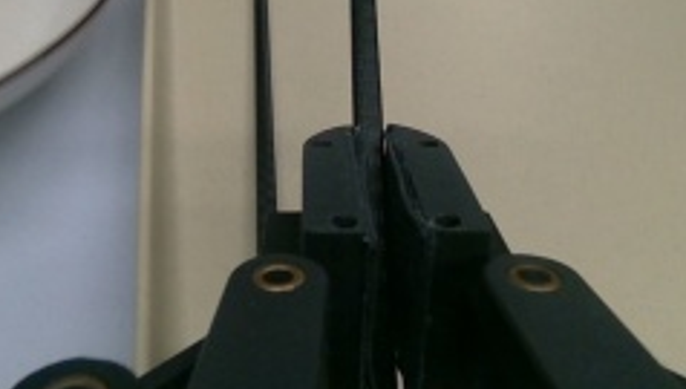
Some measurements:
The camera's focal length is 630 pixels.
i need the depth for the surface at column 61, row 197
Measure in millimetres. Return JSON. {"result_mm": 152}
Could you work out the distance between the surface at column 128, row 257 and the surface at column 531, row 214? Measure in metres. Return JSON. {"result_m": 0.107}
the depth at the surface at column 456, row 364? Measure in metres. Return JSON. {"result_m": 0.082}
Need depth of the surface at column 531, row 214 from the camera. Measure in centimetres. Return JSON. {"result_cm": 17.6}
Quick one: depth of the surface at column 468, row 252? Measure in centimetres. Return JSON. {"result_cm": 7.8}
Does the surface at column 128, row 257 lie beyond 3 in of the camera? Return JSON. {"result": true}
